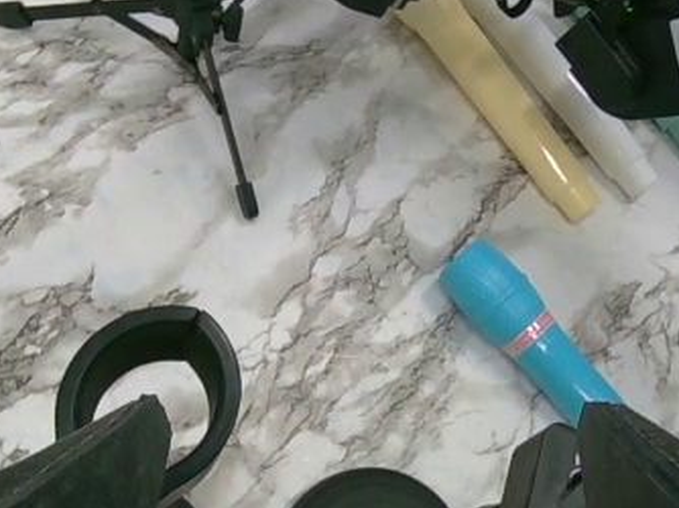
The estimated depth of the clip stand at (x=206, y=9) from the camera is 45.7 cm.
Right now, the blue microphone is 33.5 cm from the gripper tips.
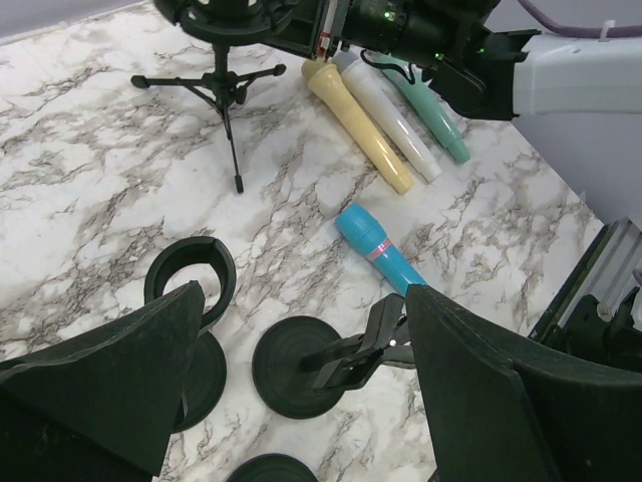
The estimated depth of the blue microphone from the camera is 47.8 cm.
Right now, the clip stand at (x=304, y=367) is 29.2 cm from the gripper tips.
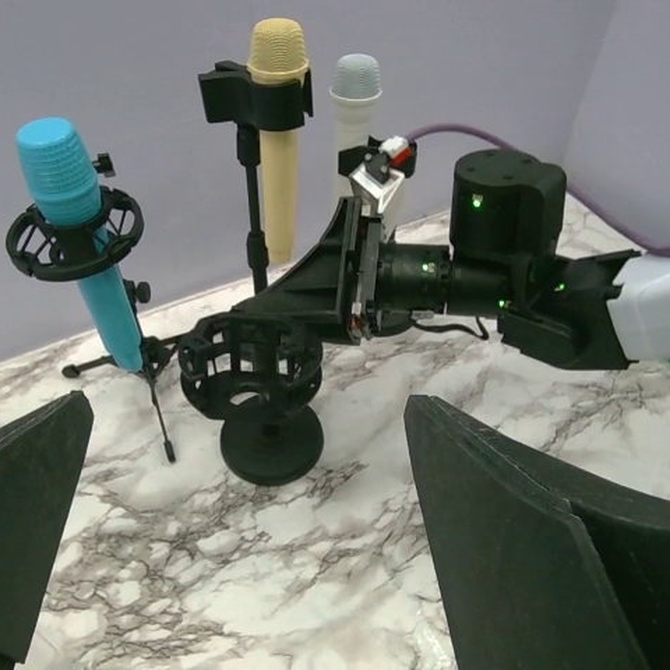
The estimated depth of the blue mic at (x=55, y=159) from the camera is 33.9 cm.
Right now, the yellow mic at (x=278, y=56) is 37.5 cm from the gripper tips.
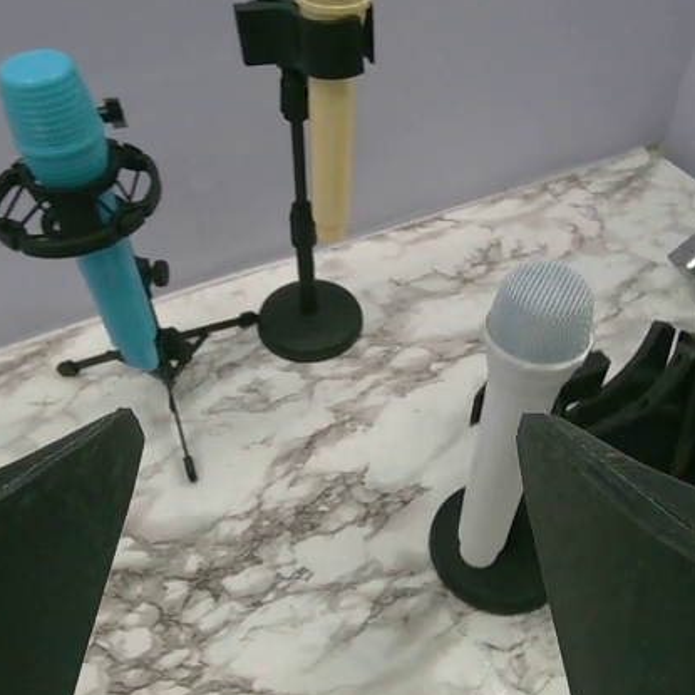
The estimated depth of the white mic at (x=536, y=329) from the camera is 28.9 cm.
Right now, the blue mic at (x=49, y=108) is 26.6 cm from the gripper tips.
